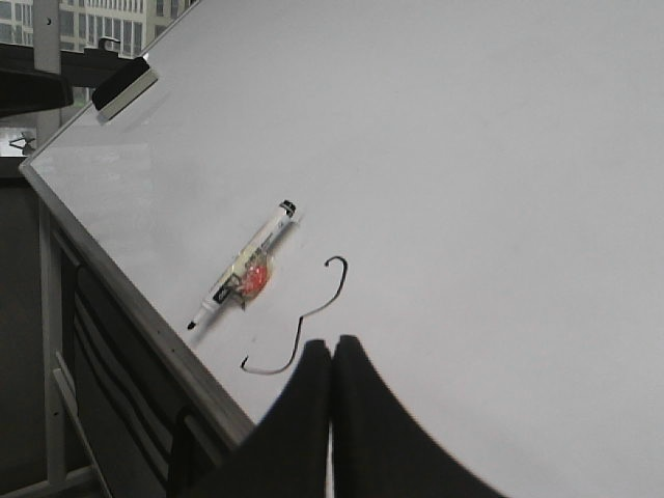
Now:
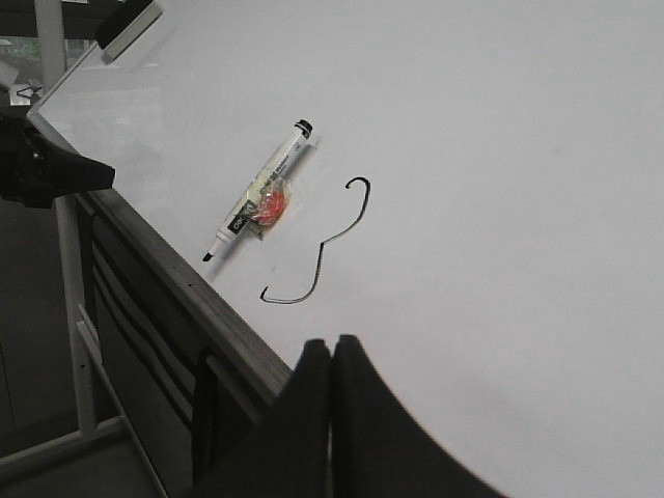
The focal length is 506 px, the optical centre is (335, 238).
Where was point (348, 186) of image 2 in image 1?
[327, 264]
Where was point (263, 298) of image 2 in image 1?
[243, 367]
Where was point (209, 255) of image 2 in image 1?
[193, 324]
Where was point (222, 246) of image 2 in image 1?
[206, 315]
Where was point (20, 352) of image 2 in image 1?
out of view
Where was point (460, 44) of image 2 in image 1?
[428, 141]
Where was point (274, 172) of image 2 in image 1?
[258, 248]
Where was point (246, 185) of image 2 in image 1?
[232, 258]
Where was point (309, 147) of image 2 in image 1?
[292, 224]
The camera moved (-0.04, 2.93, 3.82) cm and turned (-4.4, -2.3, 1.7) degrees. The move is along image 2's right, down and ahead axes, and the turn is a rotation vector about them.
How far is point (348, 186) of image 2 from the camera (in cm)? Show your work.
In image 1: (327, 264)
Lens distortion: small
With the camera's turn undone = (327, 264) rotated by (4.4, 2.3, -1.7) degrees = (348, 225)
Shift in y = 225 - 186 = 39 px
Pixels from centre = 225 - 238 = -13 px
Depth = (focal length * move down - pixels from centre * move ahead) / shift = (506 * 2.93 - (-13) * 3.82) / 39 = (1482.58 - (-49.66)) / 39 = 1532.24 / 39 = 39.3 cm
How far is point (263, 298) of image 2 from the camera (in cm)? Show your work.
In image 1: (243, 367)
Lens distortion: small
With the camera's turn undone = (243, 367) rotated by (4.4, 2.3, -1.7) degrees = (268, 328)
Shift in y = 328 - 298 = 30 px
Pixels from centre = 328 - 238 = 90 px
Depth = (focal length * move down - pixels from centre * move ahead) / shift = (506 * 2.93 - 90 * 3.82) / 30 = (1482.58 - 343.8) / 30 = 1138.78 / 30 = 38.0 cm
